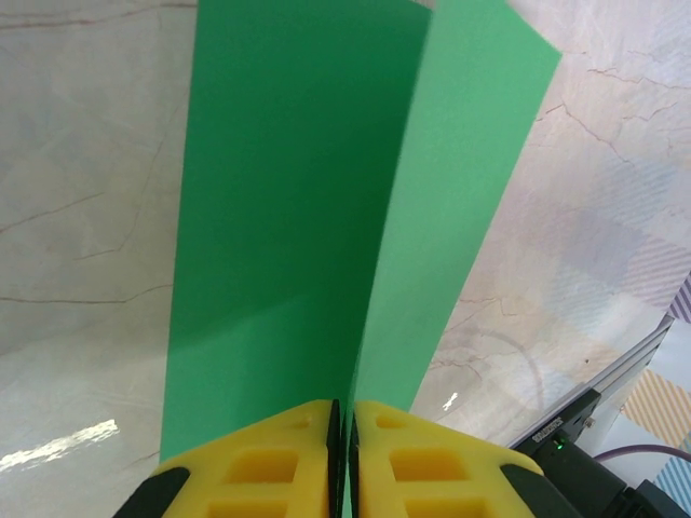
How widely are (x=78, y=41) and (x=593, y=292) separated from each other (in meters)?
0.307

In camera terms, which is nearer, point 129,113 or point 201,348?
point 129,113

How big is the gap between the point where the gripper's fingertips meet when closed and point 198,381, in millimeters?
41

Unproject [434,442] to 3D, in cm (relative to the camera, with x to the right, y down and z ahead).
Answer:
(1.6, 3.0, 6.9)

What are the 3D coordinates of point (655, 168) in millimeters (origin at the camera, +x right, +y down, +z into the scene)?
(186, -54, 247)

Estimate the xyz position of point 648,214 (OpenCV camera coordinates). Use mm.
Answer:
(205, -31, 279)

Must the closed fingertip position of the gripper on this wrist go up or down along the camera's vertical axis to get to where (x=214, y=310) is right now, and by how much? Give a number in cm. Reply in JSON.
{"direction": "up", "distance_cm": 2.3}

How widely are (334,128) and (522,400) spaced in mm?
270

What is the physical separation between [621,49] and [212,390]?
0.191m

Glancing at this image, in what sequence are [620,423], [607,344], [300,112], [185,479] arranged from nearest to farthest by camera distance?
[185,479] → [300,112] → [607,344] → [620,423]

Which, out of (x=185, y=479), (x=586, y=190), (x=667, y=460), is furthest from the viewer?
(x=667, y=460)

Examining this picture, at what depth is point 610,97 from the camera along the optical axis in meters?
0.175

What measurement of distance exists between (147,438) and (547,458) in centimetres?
35.5

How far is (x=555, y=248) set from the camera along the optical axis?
210mm

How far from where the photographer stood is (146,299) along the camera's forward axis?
91 millimetres

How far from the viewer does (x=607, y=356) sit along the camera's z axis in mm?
402

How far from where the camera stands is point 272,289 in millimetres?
110

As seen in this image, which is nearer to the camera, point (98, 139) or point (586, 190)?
point (98, 139)

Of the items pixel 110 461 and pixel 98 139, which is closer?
pixel 98 139

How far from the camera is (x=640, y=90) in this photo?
0.620 ft

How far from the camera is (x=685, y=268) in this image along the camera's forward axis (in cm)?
43.7

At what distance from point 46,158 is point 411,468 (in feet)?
0.260

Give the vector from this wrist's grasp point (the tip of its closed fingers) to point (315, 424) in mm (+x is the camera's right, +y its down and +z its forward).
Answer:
(-5, -6, -17)

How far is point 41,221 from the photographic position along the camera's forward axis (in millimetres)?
72

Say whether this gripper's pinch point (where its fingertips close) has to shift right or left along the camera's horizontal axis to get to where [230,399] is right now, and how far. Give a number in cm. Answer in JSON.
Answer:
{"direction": "left", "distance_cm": 3.2}

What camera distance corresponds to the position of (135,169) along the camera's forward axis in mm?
78

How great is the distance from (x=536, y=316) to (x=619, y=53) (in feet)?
0.440
